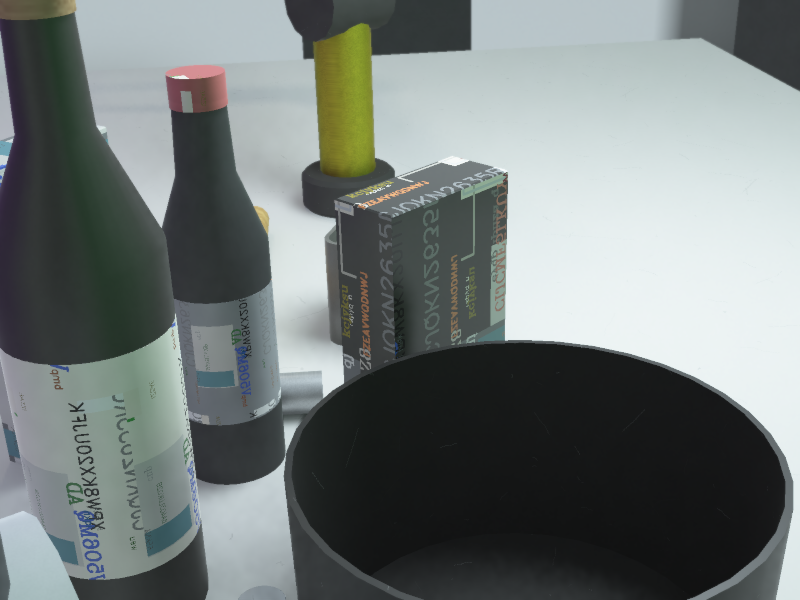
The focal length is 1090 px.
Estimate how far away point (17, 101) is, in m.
0.421
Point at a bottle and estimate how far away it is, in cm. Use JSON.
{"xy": [221, 290], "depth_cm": 57.1}
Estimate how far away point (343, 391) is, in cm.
49.0
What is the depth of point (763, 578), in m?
0.380
